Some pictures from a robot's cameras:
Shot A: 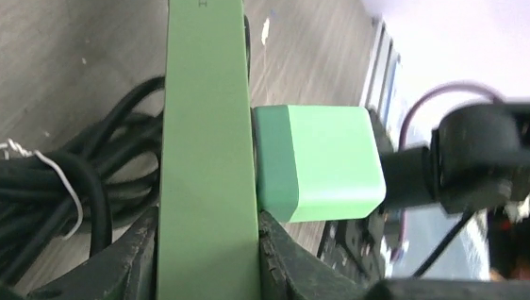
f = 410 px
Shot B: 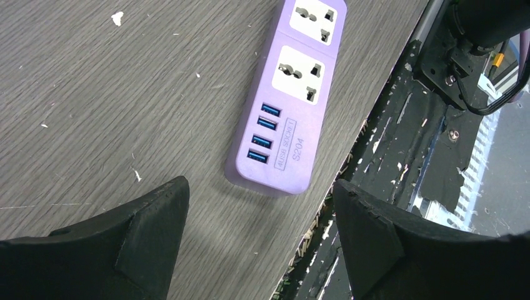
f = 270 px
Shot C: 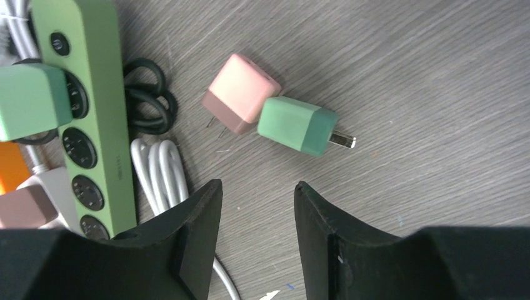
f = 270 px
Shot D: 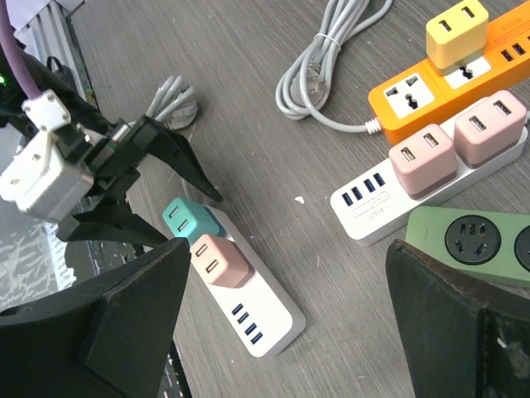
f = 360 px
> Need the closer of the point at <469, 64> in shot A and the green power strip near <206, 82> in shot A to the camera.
green power strip near <206, 82> in shot A
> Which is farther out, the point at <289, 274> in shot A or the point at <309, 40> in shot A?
point at <309, 40> in shot A
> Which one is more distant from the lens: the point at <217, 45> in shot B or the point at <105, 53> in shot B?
point at <217, 45> in shot B
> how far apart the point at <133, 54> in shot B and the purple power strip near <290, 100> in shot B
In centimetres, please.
10.8
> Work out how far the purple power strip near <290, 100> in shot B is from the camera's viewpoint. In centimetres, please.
17.4
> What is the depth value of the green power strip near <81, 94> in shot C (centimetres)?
19.0
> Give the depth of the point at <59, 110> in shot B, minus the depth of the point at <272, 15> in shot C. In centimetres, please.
-3.9
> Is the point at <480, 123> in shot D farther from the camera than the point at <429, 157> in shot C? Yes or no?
Yes
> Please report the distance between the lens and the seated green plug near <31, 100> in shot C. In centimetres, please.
17.0
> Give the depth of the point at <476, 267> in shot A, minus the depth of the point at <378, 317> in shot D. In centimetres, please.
50.6
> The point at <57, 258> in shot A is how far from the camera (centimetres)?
15.9
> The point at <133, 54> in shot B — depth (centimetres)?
17.6
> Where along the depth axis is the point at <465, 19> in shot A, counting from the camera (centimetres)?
62.1
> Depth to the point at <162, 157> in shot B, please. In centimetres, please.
17.0
